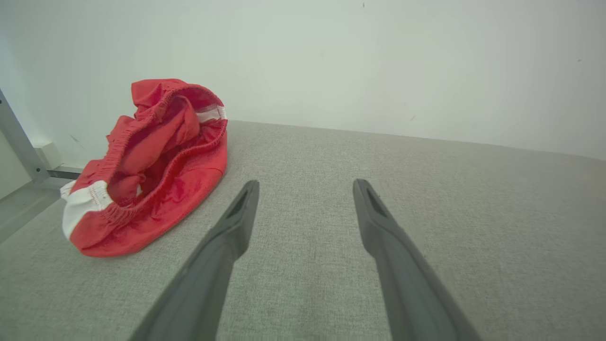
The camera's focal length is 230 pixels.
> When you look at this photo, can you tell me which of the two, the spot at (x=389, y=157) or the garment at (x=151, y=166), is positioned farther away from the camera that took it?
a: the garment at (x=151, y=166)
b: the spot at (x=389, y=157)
b: the spot at (x=389, y=157)
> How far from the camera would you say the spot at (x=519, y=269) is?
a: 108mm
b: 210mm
b: 210mm
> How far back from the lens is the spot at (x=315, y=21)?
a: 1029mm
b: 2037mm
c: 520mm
c: 520mm
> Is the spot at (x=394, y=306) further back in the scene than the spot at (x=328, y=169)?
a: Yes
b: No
b: No
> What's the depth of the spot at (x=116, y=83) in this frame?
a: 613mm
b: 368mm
a: 613mm
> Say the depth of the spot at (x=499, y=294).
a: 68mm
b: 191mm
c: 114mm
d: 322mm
b: 191mm
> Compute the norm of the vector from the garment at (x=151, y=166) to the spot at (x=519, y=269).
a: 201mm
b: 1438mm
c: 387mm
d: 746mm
c: 387mm
